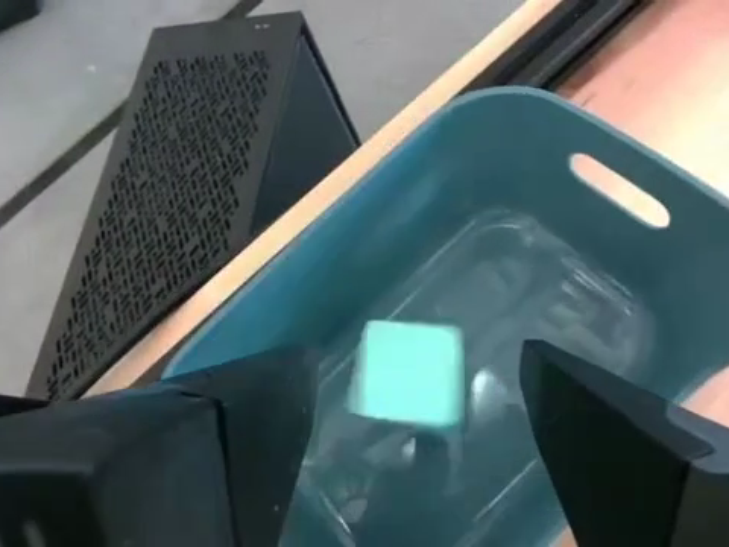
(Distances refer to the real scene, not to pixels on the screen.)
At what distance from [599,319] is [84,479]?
161mm

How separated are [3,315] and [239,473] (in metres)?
1.717

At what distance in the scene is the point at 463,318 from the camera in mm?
179

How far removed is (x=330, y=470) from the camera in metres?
0.174

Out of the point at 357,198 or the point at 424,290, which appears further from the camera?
the point at 424,290

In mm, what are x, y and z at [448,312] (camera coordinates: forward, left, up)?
(181, -31, -14)

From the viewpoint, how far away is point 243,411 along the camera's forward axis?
7.1 cm

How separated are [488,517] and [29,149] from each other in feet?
6.427

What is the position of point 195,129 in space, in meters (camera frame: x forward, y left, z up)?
(0.649, 0.222, 0.188)

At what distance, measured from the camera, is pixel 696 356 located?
0.134 metres

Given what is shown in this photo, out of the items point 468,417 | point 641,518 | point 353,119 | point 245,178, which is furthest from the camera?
point 353,119

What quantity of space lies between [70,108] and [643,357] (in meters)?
1.943

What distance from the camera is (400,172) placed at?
15.3cm

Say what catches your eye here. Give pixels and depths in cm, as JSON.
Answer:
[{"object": "light cyan block", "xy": [409, 373], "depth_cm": 14.9}]

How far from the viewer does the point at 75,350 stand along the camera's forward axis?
57.6 cm

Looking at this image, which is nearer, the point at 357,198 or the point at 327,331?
the point at 357,198

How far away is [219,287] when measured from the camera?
0.675 ft

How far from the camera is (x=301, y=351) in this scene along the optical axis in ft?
0.329
